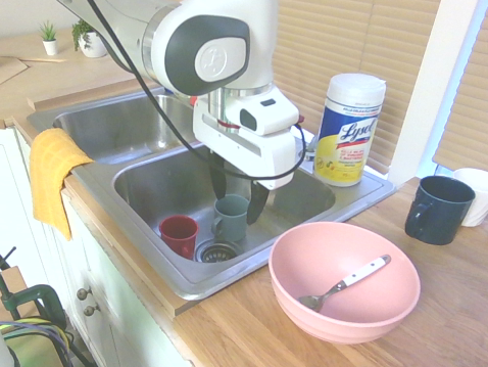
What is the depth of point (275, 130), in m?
0.50
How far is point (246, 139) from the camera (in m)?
0.55
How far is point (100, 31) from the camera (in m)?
0.48
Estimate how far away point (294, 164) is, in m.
0.53
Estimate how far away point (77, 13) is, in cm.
44.9
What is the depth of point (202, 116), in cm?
62.6
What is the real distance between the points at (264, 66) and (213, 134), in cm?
14.3
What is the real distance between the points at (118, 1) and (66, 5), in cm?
6.2
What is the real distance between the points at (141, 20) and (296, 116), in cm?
21.8
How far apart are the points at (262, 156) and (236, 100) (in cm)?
8.1
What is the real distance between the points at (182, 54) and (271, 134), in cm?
15.7
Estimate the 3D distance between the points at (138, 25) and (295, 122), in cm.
22.3
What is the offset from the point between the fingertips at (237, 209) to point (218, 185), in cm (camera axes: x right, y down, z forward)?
-3.0, -3.9, 0.7
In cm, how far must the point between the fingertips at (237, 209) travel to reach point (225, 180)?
5.3
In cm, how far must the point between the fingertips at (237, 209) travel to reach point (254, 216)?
5.3
